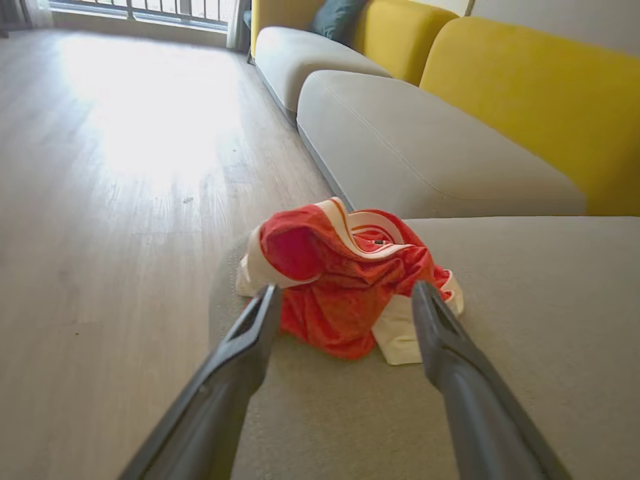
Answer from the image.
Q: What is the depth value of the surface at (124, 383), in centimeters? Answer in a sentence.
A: The distance from the camera to the surface at (124, 383) is 61.5 cm.
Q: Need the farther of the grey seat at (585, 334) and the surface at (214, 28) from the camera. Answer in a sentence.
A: Of the grey seat at (585, 334) and the surface at (214, 28), the one farther from the camera is the surface at (214, 28).
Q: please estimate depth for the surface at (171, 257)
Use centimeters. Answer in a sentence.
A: In camera coordinates, the surface at (171, 257) has a depth of 87.9 cm.
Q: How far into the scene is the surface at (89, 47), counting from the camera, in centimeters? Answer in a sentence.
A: The distance between the lens and the surface at (89, 47) is 236.5 cm.
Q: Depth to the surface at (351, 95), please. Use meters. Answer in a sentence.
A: Looking through the camera, the surface at (351, 95) is about 1.138 m away.
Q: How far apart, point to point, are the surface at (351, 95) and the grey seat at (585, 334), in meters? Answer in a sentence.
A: The 3D distance between the surface at (351, 95) and the grey seat at (585, 334) comes to 1.017 m.
